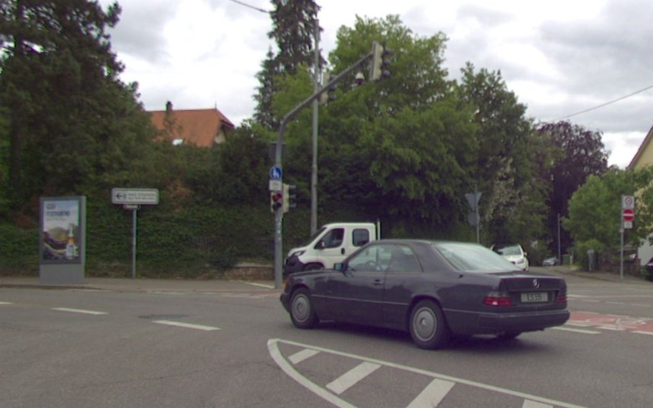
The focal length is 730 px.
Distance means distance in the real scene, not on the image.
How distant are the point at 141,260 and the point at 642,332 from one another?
2095cm

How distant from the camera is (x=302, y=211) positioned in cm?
2933

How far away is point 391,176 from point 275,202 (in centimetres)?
464

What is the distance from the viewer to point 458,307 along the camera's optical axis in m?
8.73

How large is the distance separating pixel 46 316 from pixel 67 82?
15708mm

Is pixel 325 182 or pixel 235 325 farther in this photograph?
pixel 325 182

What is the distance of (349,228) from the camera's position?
26.4m

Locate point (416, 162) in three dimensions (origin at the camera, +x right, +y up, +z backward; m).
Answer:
(3.51, 1.55, -27.97)

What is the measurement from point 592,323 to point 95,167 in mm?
23826

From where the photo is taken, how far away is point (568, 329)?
25.6ft

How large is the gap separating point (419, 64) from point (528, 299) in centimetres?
2416

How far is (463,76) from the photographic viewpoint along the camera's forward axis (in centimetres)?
4183

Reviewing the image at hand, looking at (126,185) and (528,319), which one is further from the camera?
(126,185)

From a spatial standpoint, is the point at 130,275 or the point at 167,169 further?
the point at 167,169

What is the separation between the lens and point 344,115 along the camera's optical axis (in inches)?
1207

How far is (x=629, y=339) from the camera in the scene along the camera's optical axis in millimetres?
9716

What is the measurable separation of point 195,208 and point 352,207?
19.7ft

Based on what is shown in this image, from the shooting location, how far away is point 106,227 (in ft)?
91.8

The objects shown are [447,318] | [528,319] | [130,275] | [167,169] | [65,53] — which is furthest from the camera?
[167,169]

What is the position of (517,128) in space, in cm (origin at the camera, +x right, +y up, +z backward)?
(1117, 434, -4177)

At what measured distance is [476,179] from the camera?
33.2 metres

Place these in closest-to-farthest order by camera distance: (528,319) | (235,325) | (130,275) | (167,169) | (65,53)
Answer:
(528,319), (235,325), (65,53), (130,275), (167,169)

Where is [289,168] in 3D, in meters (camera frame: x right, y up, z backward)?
(-1.34, 1.35, -29.41)
